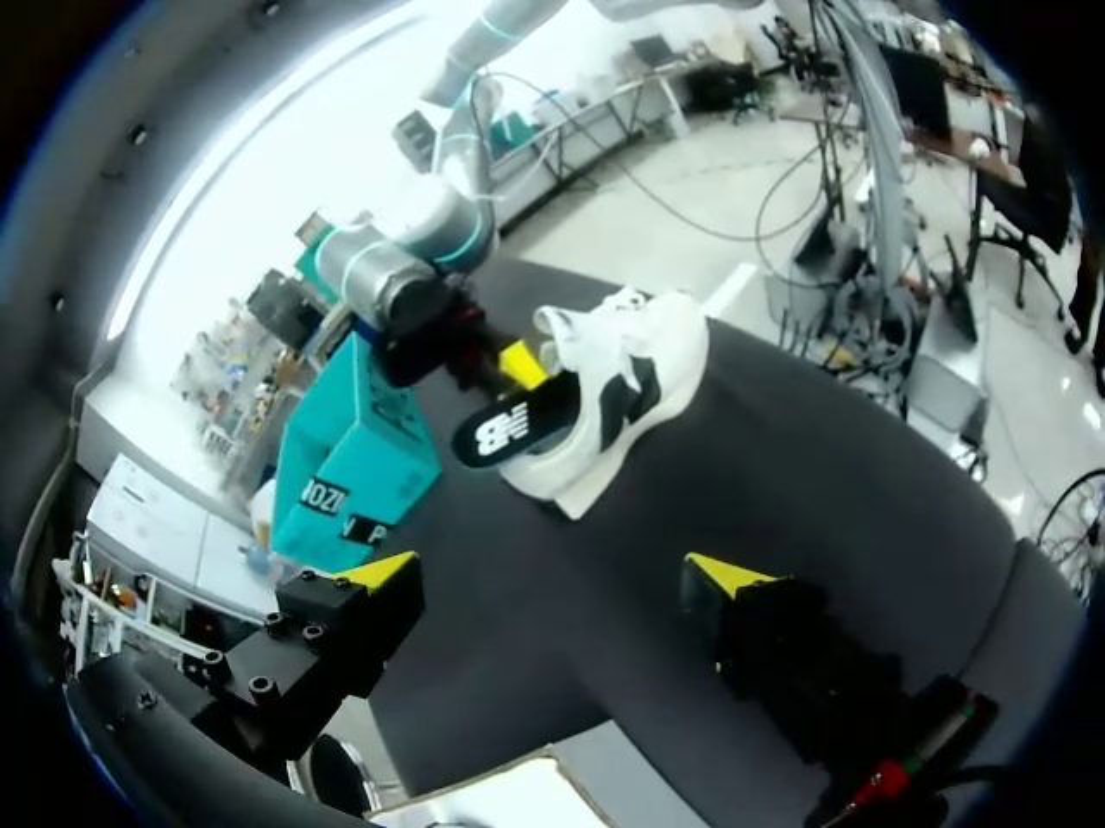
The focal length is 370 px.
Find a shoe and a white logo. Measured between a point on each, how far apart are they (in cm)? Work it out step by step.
Shoe: pixel (634, 352), depth ≈ 34.6 cm
White logo: pixel (508, 426), depth ≈ 30.0 cm
Gap across the image ≈ 13.7 cm
Depth gap = 34.6 - 30.0 = 4.6 cm
Total distance = √(gap across the image² + depth gap²) = √(13.7² + 4.6²) = 14.5 cm
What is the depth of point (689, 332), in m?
0.360
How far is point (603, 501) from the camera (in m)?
0.364
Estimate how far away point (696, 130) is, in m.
2.635
